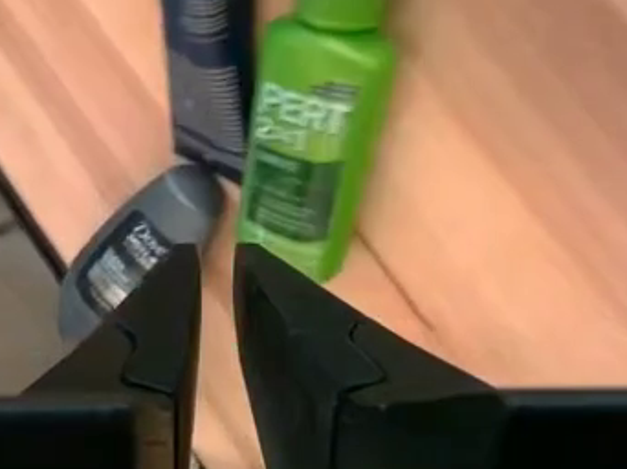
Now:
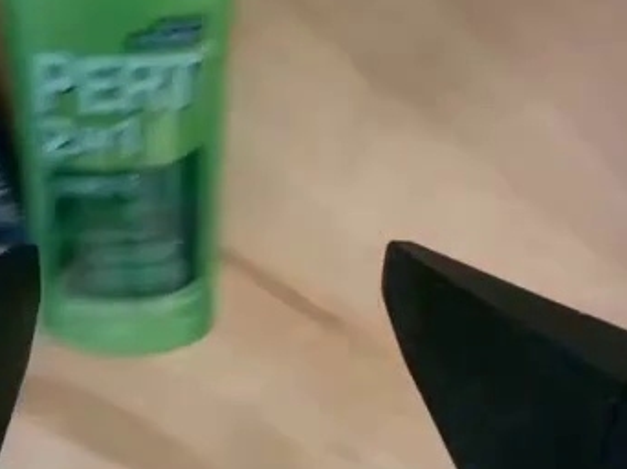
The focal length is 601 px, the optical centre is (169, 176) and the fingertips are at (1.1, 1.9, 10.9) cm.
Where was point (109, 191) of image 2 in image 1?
[282, 166]
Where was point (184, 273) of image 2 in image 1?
[318, 233]
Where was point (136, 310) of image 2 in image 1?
[285, 245]
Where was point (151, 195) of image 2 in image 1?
[305, 177]
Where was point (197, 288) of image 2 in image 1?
[324, 246]
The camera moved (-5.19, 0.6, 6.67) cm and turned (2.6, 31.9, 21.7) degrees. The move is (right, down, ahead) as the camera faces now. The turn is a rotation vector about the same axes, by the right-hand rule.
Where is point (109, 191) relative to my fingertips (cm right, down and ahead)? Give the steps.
In image 1: (282, 166)
Lens distortion: small
With the camera's turn undone = (282, 166) rotated by (-2.6, -31.9, -21.7) degrees = (-63, 217)
Shift in x = -63 - 109 = -172 px
Pixels from centre = -63 - 169 = -232 px
Depth = (focal length * move right - pixels from centre * move ahead) / shift = (601 * (-5.19) - (-232) * 6.67) / (-172) = (-3119.19 - (-1547.44)) / (-172) = -1571.75 / (-172) = 9.1 cm
Right of the camera = (x - centre x) * depth / focal length = (109 - 169) * 9.1 / 601 = -0.9 cm
Down from the camera = (y - centre y) * depth / focal length = (191 - 176) * 9.1 / 601 = 0.2 cm
From the fingertips = (right, down, depth) - fingertips = (-0.9, 0.2, 9.1) - (1.1, 1.9, 10.9) = (-2.0, -1.7, -1.8) cm
If I closed now, would that point be between the fingertips? no
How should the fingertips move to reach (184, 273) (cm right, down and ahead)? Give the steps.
In image 1: (318, 233)
Lens distortion: small
With the camera's turn undone = (318, 233) rotated by (-2.6, -31.9, -21.7) degrees = (-1, 266)
Shift in x = -1 - 184 = -185 px
Pixels from centre = -1 - 169 = -170 px
Depth = (focal length * move right - pixels from centre * move ahead) / shift = (601 * (-5.19) - (-170) * 6.67) / (-185) = (-3119.19 - (-1133.9)) / (-185) = -1985.29 / (-185) = 10.7 cm
Right of the camera = (x - centre x) * depth / focal length = (184 - 169) * 10.7 / 601 = 0.3 cm
Down from the camera = (y - centre y) * depth / focal length = (273 - 176) * 10.7 / 601 = 1.7 cm
From the fingertips = (right, down, depth) - fingertips = (0.3, 1.7, 10.7) - (1.1, 1.9, 10.9) = (-0.8, -0.2, -0.2) cm
If I closed now, would that point be between the fingertips? yes
